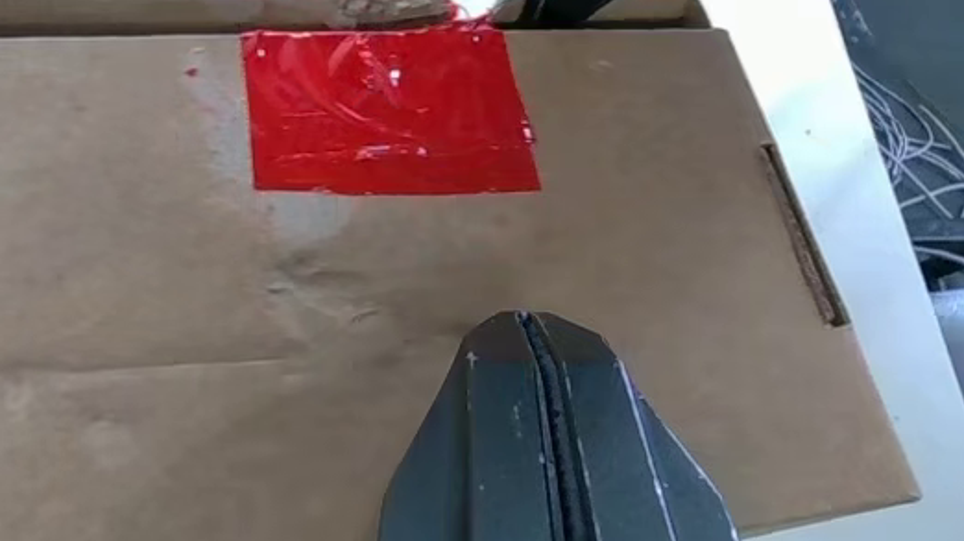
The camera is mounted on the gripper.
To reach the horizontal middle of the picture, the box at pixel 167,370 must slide right.
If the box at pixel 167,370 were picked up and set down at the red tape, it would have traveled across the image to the right.
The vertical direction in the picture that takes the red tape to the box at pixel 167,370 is down.
